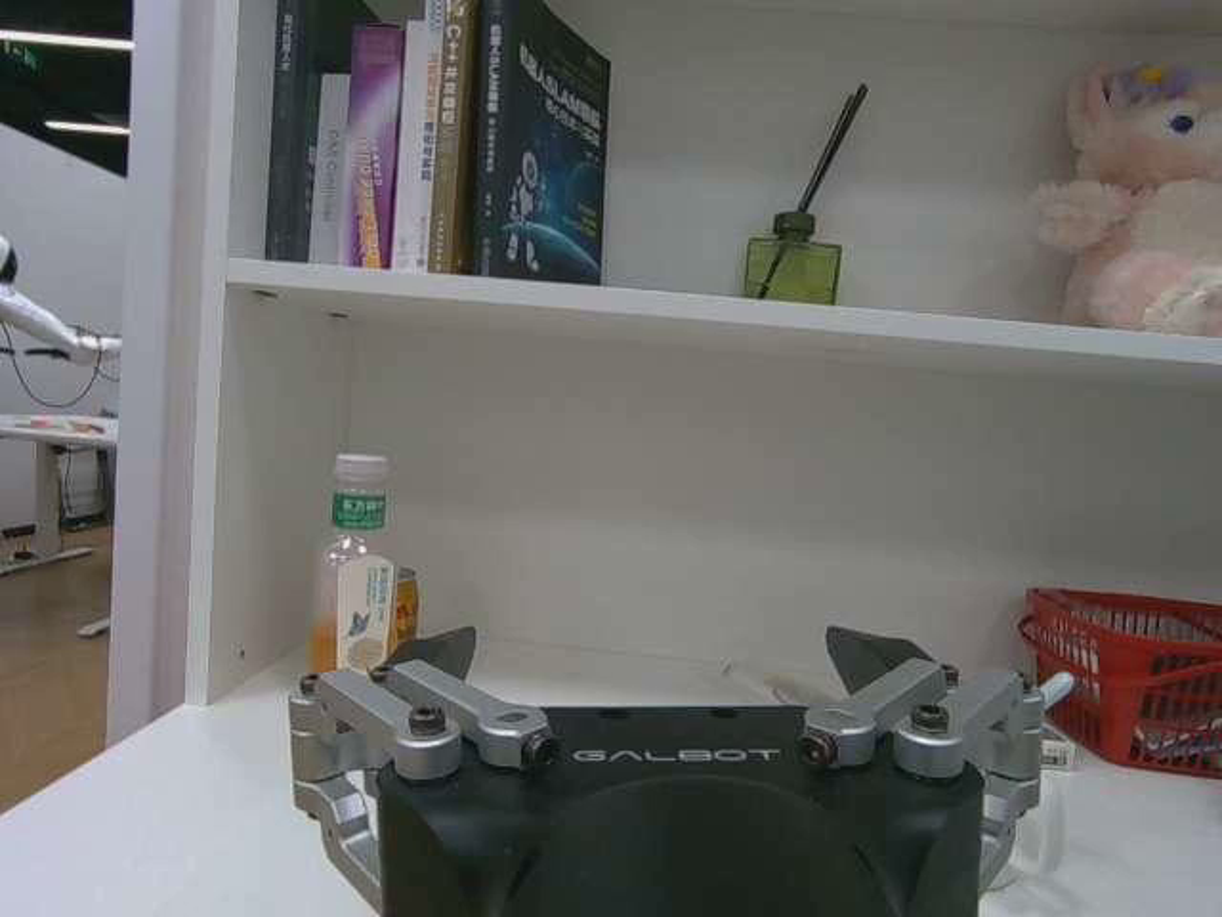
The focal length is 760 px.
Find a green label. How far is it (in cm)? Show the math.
Location: (350, 511)
Endpoints: (333, 511), (384, 511)
Span in the image = 384 - 333 = 51 px
True span ~ 3.8 cm
Depth = focal length * true span / span in the image = 760 * 3.8 / 51 = 56.6 cm
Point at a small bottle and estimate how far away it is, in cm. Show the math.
Location: (791, 266)
Endpoints: (747, 252), (838, 260)
Span in the image = sqrt((838 - 747)**2 + (260 - 252)**2) = 91 px
True span ~ 8.5 cm
Depth = focal length * true span / span in the image = 760 * 8.5 / 91 = 71.0 cm
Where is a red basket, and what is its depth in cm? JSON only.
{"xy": [1142, 707], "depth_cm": 60.4}
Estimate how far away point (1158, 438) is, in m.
0.743
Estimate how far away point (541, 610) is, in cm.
79.1
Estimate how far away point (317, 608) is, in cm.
57.7
